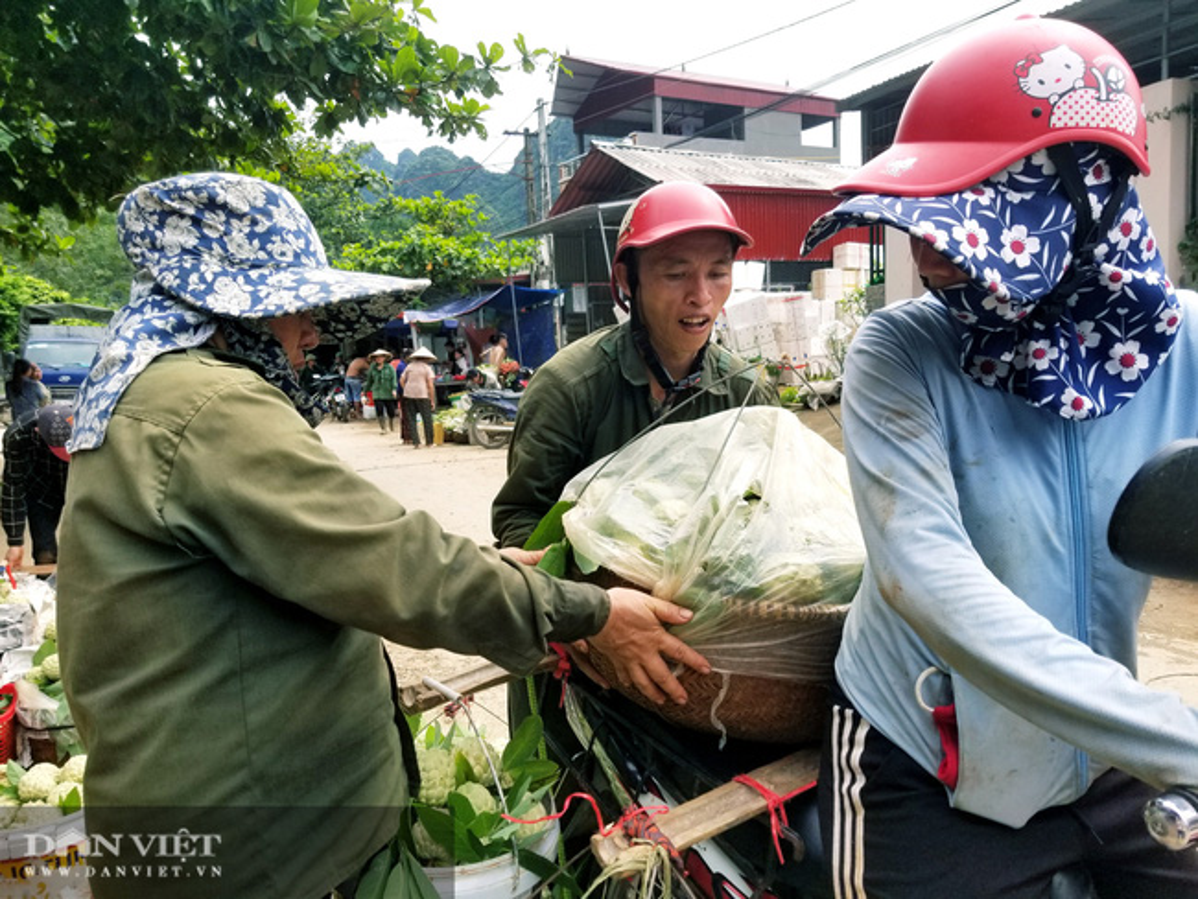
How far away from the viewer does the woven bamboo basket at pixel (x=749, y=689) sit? 1240 mm
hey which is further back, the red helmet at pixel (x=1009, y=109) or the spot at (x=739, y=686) The spot at (x=739, y=686)
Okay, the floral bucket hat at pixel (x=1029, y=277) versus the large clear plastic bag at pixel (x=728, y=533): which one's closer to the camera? The floral bucket hat
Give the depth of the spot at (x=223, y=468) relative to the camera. 1061 mm
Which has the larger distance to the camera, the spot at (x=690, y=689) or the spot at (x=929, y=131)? The spot at (x=690, y=689)
